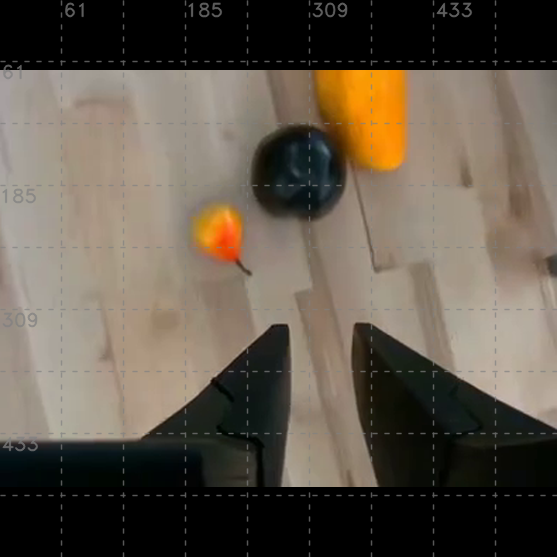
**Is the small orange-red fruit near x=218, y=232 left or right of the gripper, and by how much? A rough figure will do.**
left by 52mm

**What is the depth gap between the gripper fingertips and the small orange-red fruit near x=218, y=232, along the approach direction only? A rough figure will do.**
~164mm

